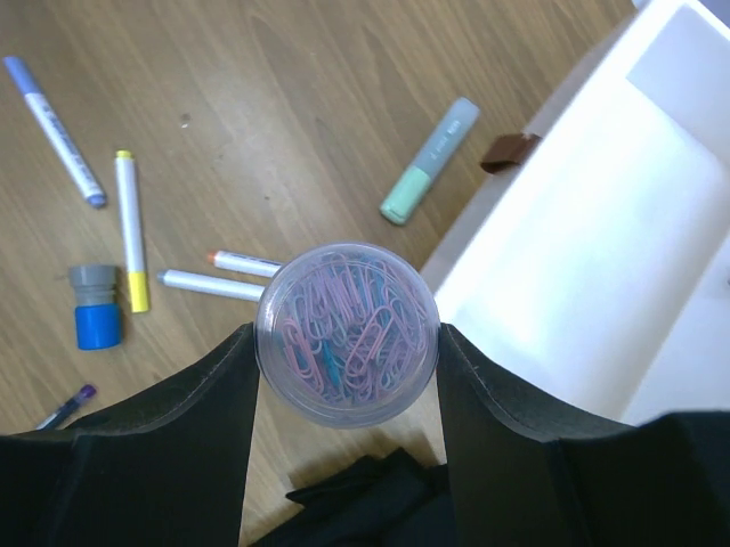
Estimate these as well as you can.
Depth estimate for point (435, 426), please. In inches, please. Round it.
It's roughly 15 in from the lens.

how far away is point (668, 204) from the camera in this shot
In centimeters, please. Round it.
30 cm or so.

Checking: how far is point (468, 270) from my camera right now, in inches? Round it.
I'd estimate 9 in.

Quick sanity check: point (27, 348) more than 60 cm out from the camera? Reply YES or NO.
NO

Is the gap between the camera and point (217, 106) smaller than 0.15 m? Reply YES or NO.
NO

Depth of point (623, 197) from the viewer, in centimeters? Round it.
30 cm or so.

